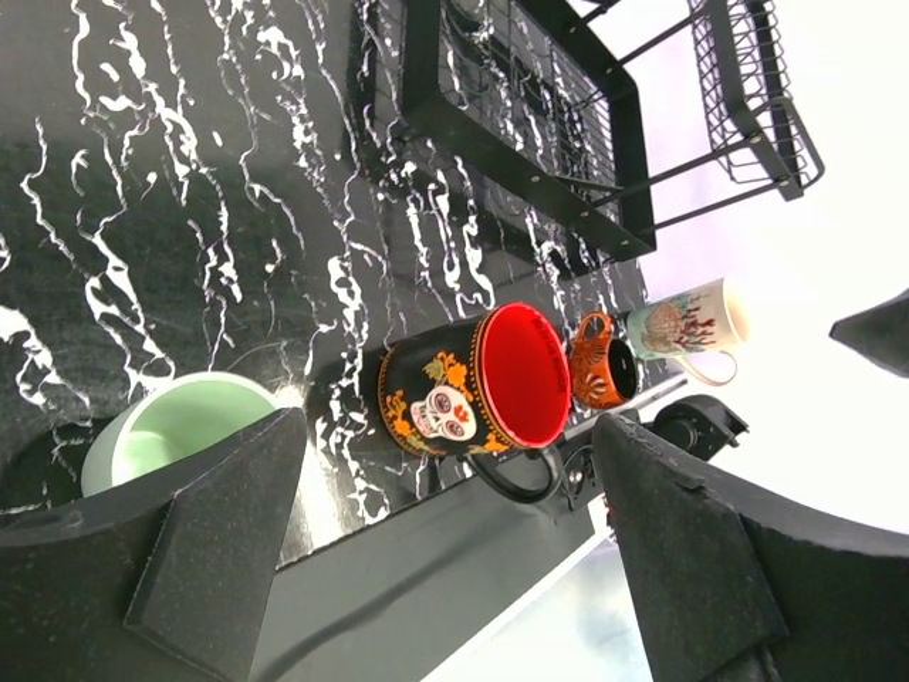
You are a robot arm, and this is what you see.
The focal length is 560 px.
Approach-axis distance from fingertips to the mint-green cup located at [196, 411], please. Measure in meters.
The mint-green cup located at [196, 411]: 0.072 meters.
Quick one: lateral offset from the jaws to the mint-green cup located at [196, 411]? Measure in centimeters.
Close to 13.0 centimeters to the left.
